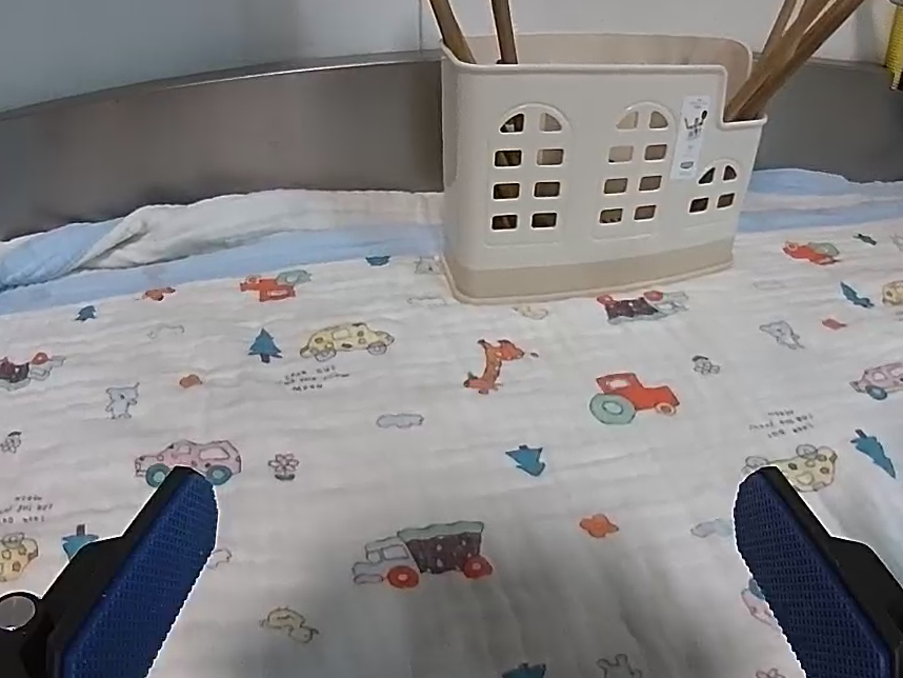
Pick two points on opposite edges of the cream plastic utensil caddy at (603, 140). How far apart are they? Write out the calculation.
Physical size ≈ 15.6 cm
Opposite edges: (601, 35), (606, 291)
Size in pixels = √((606 − 601)² + (291 − 35)²) = 256 px
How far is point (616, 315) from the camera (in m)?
0.371
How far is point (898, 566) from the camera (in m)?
0.221
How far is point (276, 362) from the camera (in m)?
0.331
